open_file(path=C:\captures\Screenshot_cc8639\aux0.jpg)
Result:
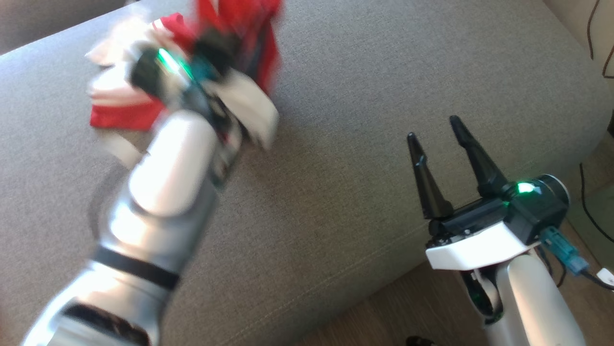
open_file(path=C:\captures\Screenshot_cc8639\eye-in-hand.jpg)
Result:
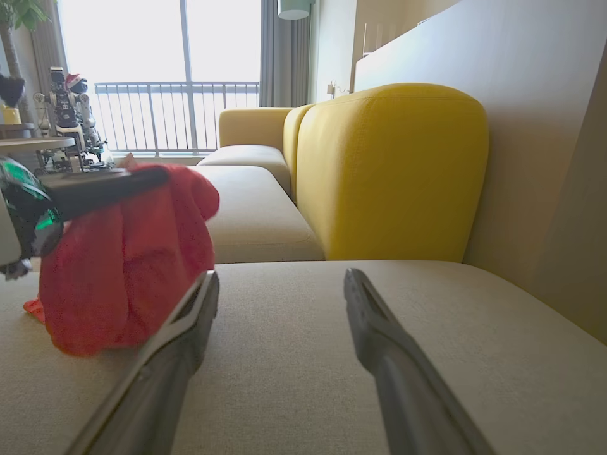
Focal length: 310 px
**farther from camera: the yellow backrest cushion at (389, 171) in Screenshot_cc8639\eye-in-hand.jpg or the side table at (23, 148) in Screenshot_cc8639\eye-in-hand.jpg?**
side table

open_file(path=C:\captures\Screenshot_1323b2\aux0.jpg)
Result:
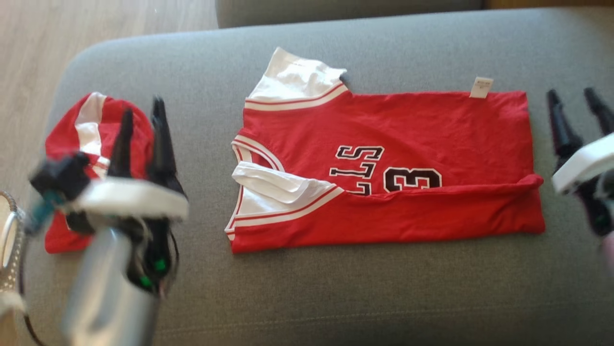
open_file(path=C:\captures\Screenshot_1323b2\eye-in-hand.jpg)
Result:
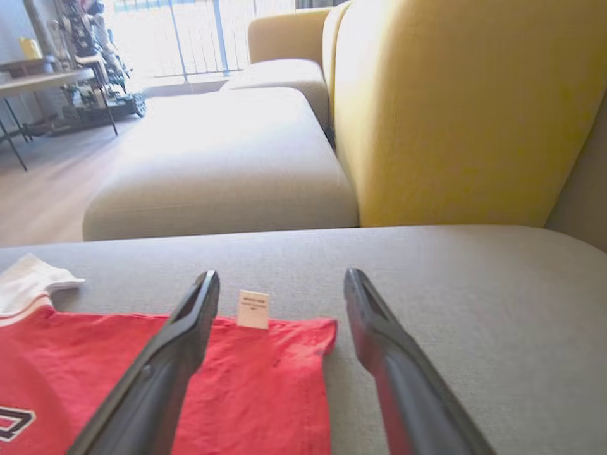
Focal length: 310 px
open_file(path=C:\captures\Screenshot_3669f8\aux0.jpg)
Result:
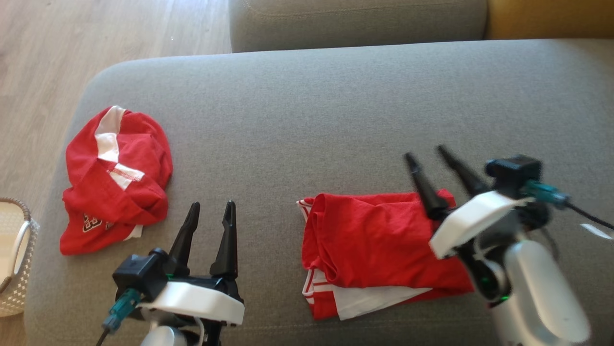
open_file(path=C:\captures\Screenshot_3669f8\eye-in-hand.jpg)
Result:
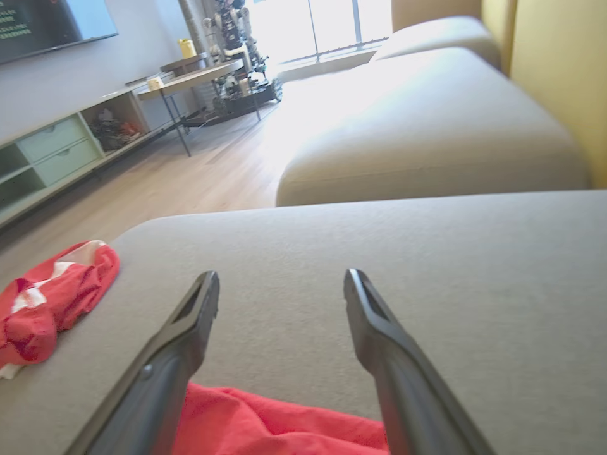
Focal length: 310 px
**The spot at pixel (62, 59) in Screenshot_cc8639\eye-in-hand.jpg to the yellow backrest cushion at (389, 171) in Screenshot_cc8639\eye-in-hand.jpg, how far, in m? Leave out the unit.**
4.17

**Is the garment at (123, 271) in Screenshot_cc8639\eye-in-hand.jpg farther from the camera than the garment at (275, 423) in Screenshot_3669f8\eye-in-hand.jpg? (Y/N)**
Y

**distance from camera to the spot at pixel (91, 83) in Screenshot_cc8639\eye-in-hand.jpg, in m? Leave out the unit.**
3.54

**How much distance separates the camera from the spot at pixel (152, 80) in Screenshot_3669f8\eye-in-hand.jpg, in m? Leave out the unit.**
2.05

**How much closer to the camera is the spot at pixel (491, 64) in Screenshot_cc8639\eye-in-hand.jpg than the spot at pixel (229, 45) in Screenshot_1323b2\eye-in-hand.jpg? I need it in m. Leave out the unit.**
2.82

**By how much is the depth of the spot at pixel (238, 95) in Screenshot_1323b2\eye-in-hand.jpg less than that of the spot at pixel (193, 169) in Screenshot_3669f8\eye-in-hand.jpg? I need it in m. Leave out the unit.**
0.62

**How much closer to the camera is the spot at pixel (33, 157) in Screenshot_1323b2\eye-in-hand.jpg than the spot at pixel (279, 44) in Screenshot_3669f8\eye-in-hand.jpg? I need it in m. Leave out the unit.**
1.87

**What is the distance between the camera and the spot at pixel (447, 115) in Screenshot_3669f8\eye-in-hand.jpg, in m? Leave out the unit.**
0.72

